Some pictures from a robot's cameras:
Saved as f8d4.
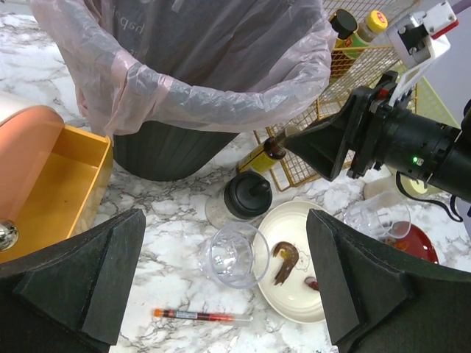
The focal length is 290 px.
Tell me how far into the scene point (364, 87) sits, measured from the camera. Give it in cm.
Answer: Maybe 26.6 cm.
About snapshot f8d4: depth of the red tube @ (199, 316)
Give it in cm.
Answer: 40.4 cm.
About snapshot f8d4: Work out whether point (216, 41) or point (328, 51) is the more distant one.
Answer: Point (216, 41) sits farther back.
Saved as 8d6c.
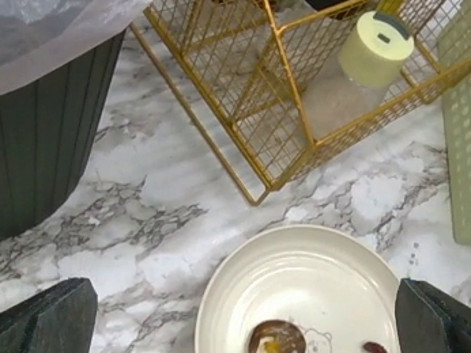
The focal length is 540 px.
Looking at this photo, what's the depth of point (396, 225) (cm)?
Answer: It's 50.7 cm away.
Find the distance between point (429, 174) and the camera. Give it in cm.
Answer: It's about 54.8 cm away.
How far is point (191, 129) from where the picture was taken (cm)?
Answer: Point (191, 129) sits about 48.5 cm away.
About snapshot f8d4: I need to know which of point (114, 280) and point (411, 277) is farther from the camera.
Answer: Point (114, 280).
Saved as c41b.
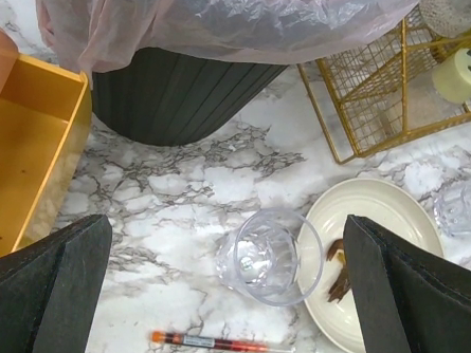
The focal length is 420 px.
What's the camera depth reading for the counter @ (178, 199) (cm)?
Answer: Maybe 43.1 cm.
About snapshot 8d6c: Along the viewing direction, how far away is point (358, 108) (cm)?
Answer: That's 42.8 cm.
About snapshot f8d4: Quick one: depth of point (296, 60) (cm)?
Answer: Looks like 26.5 cm.
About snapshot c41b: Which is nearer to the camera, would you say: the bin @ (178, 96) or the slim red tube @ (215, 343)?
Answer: The bin, by the look of it.
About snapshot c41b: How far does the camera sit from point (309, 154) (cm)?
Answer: Estimated at 49.6 cm.
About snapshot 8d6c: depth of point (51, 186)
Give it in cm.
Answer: Depth: 35.4 cm.
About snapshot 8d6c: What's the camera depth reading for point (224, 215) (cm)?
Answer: About 45.9 cm from the camera.
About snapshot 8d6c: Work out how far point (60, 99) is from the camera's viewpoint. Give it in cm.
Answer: It's roughly 25.6 cm from the lens.
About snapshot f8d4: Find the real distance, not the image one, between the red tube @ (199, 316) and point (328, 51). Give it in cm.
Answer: 36.8 cm or so.
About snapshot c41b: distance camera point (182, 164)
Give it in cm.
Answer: 44.2 cm.
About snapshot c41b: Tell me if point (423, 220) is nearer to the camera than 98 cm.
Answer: Yes.
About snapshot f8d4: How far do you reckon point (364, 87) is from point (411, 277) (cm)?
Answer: They're about 24.3 cm apart.
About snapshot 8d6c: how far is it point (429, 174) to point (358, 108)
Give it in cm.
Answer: Roughly 16.8 cm.
